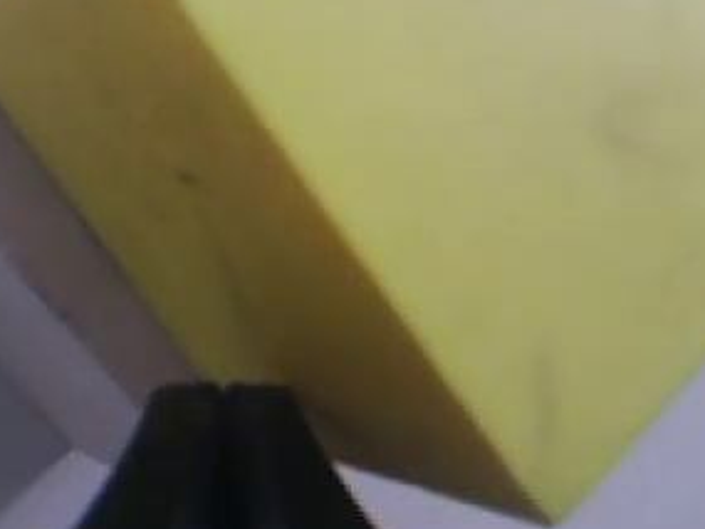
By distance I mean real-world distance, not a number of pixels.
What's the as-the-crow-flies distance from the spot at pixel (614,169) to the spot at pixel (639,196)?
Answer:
0.3 centimetres.
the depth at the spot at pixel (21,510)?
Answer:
21.6 centimetres.
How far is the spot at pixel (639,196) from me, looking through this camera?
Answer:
10.2 centimetres.
